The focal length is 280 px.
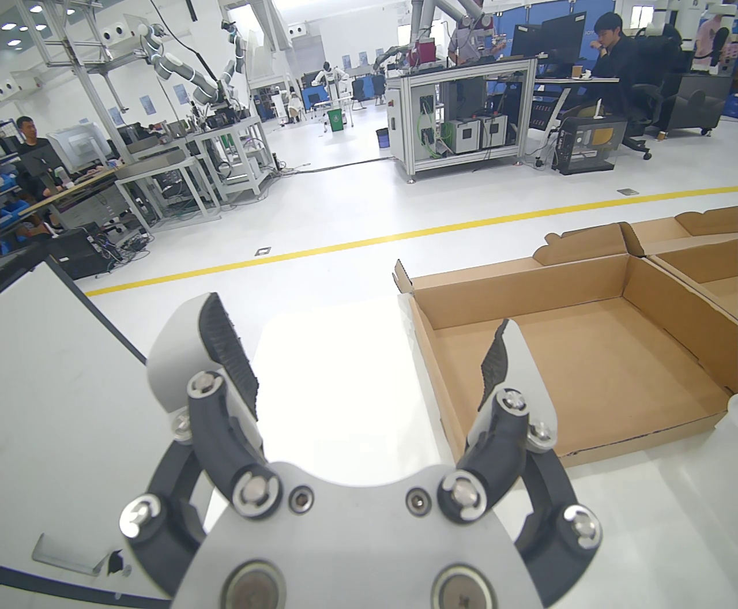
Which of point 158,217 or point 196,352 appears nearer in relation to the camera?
point 196,352

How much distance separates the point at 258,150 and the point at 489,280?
4.268 m

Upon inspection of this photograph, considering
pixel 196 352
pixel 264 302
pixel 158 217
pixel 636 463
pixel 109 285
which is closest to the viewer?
pixel 196 352

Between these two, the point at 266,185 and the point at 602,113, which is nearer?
the point at 602,113

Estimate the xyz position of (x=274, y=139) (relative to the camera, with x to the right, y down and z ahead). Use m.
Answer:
(-1.888, -3.754, 6.001)

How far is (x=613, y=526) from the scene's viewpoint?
204 millimetres

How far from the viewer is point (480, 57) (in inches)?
100.61

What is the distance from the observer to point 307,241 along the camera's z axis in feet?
7.396

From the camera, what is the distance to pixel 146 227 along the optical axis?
10.043ft

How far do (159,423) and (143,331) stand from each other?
4.884ft

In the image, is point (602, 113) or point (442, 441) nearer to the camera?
point (442, 441)

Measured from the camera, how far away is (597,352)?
1.066ft

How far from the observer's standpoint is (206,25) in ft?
14.715

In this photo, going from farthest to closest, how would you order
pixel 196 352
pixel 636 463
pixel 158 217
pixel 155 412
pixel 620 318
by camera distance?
pixel 158 217 → pixel 155 412 → pixel 620 318 → pixel 636 463 → pixel 196 352

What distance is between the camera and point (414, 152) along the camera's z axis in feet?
9.113

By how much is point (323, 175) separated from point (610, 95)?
3.201m

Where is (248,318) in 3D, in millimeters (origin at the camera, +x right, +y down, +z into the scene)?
(-665, 59, 1637)

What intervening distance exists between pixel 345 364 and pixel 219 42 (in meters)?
6.959

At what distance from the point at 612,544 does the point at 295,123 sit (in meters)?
8.567

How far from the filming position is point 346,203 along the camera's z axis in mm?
2755

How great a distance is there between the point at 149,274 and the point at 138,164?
5.003ft

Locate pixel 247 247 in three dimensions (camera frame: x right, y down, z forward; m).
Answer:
(-0.979, -0.531, 2.380)

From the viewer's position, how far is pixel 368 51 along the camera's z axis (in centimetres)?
550.2
